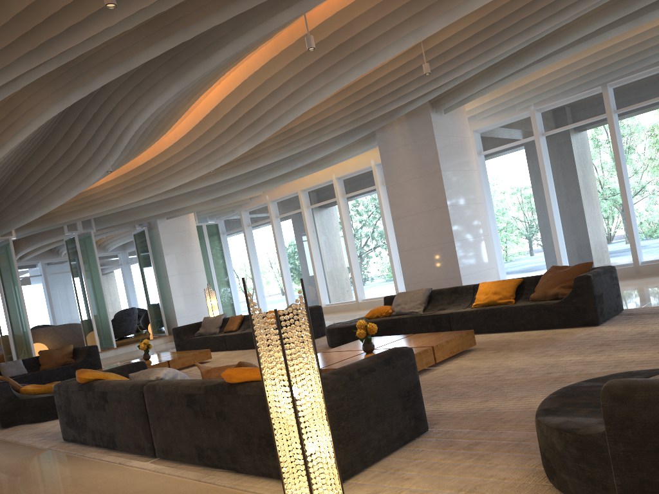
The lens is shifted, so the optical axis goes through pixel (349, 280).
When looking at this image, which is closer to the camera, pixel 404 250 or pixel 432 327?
pixel 432 327

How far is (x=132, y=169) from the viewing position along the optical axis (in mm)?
11788

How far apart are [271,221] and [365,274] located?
3620mm

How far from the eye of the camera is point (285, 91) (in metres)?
7.97

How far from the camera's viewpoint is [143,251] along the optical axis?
16823 mm

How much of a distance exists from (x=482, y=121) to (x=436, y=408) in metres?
9.03

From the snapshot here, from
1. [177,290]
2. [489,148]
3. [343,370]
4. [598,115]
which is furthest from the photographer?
[177,290]

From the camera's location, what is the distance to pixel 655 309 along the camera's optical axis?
6547 mm

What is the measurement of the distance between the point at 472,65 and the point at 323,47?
2178 millimetres

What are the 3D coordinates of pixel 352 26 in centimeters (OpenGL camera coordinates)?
(4, 289, -652)

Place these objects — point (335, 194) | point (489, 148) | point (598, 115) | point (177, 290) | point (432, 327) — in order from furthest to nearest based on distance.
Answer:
point (177, 290), point (335, 194), point (489, 148), point (598, 115), point (432, 327)

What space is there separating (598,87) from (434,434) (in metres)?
8.98

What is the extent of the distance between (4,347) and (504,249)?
12264 millimetres

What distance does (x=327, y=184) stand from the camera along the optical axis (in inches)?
606

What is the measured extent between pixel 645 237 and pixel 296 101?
6.74 m

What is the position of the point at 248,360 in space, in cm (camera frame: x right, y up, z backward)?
(-157, -126, -894)

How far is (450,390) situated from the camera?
15.2 feet

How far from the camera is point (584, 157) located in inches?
427

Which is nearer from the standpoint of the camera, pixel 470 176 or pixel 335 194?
pixel 470 176

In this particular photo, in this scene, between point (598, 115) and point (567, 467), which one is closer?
point (567, 467)

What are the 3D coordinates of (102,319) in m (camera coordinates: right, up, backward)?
(-6.75, -1.08, -15.58)

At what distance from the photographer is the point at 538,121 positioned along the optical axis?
11214 millimetres

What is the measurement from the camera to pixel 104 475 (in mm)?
4172
